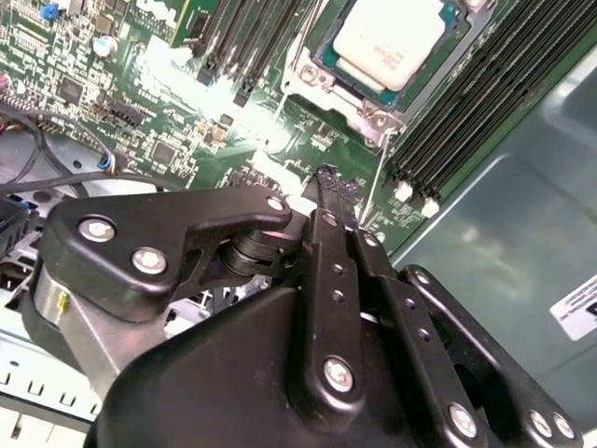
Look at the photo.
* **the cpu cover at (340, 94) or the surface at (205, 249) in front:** surface at (205, 249)
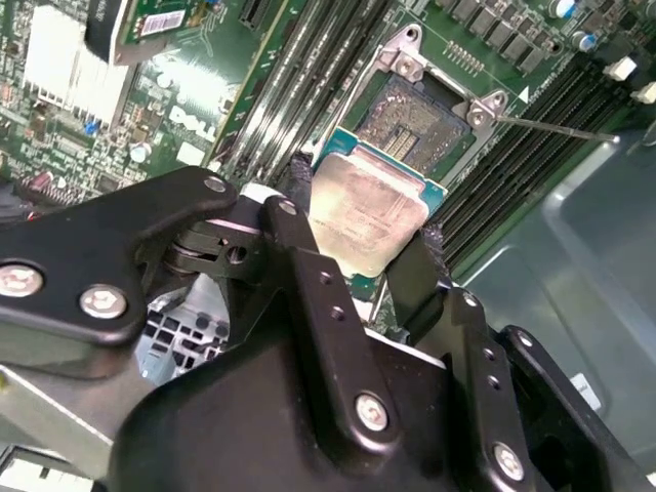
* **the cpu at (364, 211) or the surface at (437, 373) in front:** surface at (437, 373)
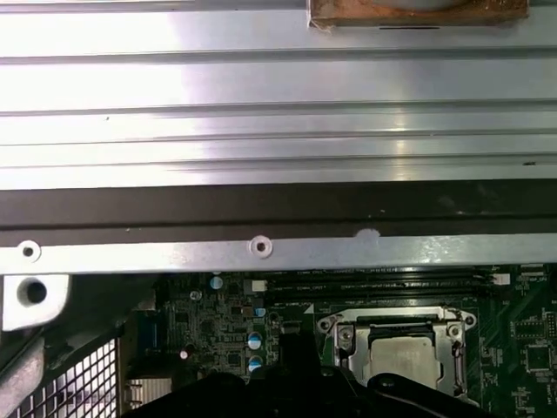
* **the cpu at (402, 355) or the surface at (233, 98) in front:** cpu at (402, 355)
